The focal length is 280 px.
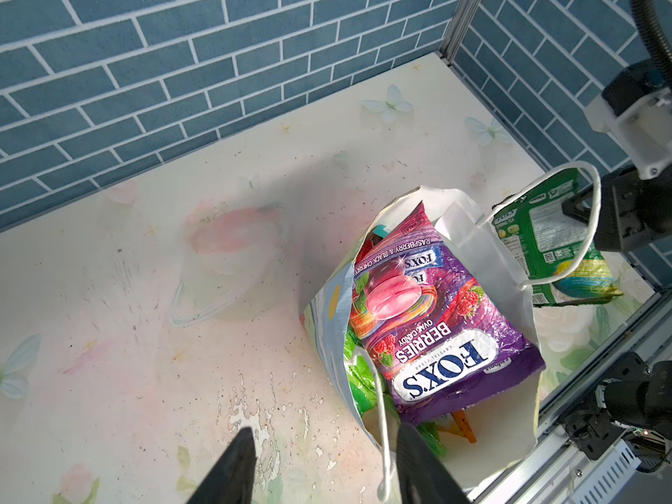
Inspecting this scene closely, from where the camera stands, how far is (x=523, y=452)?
0.197 meters

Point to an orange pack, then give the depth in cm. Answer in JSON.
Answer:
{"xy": [464, 430], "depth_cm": 26.1}

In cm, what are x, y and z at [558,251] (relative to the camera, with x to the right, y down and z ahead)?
(28.3, 0.2, 37.5)

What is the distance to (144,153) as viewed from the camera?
548 millimetres

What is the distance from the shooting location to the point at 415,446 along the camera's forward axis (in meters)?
0.078

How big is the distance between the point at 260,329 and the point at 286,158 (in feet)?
1.088

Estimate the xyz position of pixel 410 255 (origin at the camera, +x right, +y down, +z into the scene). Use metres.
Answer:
(0.066, 0.004, 0.256)

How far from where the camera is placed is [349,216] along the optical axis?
564mm

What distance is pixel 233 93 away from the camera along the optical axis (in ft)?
1.845

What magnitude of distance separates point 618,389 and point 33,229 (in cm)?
101.0

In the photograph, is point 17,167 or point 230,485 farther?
point 17,167

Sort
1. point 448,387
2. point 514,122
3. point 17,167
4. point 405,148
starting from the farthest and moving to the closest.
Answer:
point 514,122, point 405,148, point 17,167, point 448,387

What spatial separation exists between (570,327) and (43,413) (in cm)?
88.0

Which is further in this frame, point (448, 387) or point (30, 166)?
point (30, 166)

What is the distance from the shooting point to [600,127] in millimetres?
299

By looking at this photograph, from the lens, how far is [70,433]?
1.215 ft

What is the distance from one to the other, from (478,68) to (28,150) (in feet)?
3.163

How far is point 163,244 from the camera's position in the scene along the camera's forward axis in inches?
19.48
